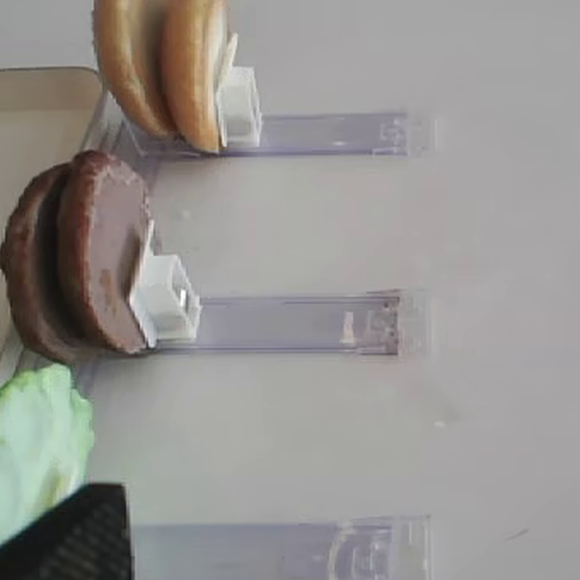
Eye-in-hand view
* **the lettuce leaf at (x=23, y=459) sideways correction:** left 0.116 m
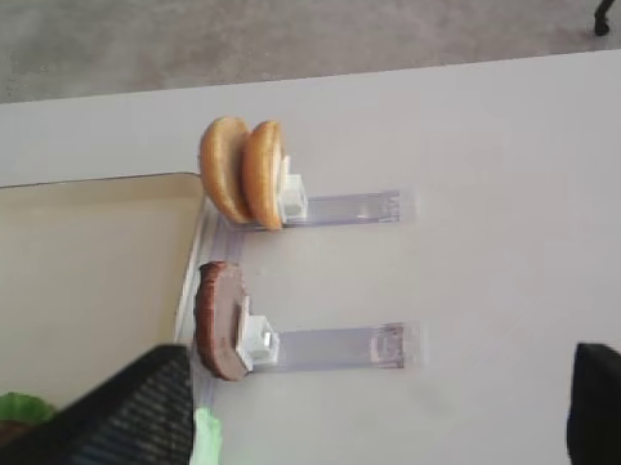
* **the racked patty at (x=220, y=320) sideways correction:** left 0.110 m
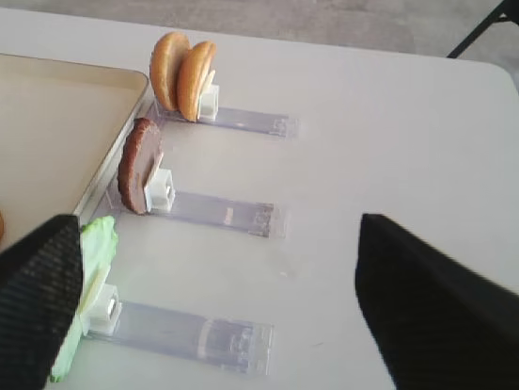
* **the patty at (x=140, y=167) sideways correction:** left 0.070 m
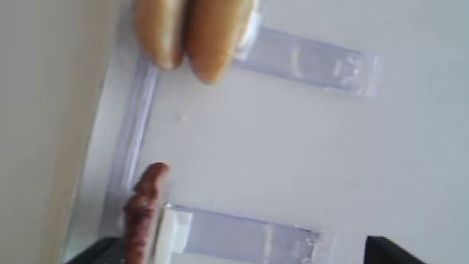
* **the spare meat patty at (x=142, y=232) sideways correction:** left 0.053 m
